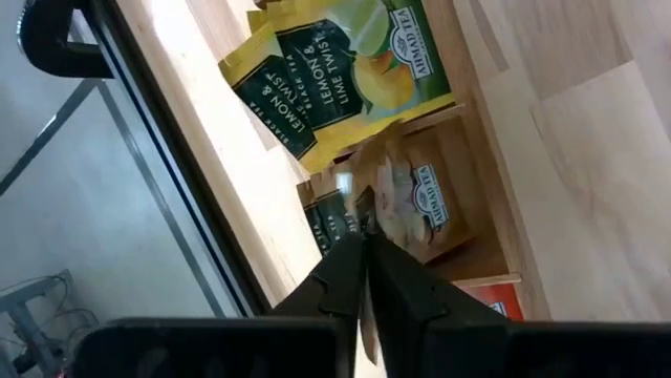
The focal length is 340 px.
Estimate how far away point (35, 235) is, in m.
2.48
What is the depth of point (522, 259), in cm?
15.1
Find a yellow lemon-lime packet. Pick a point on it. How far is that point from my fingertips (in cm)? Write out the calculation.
Where the fingertips would meet: pixel (369, 251), depth: about 11.0 cm
Yellow lemon-lime packet: pixel (253, 67), depth: about 15.3 cm
Forward = object depth - fingertip depth = 15.3 - 11.0 = 4.3 cm
Right of the fingertips: about -4.9 cm
Down from the fingertips: about -7.5 cm
Total distance = sqrt(forward^2 + right^2 + down^2) = sqrt(4.3^2 + (-4.9)^2 + (-7.5)^2) = 9.9 cm
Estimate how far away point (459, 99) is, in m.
0.14
